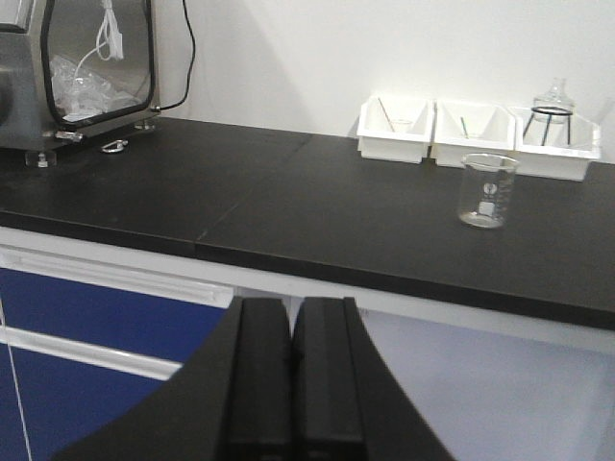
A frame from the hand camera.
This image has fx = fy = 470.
(1) Which is farther away in this picture, the spot at (467, 266) or the spot at (538, 437)?
Solution: the spot at (538, 437)
(2) Can you tell how far the spot at (245, 417) is from the camera, in inches?
Solution: around 3.1 inches
(3) From the camera's point of view, is the spot at (96, 103) or the spot at (233, 84) farther away?
Solution: the spot at (233, 84)
(4) which of the spot at (201, 92) and the spot at (377, 102) does the camera see from farther away
Solution: the spot at (201, 92)
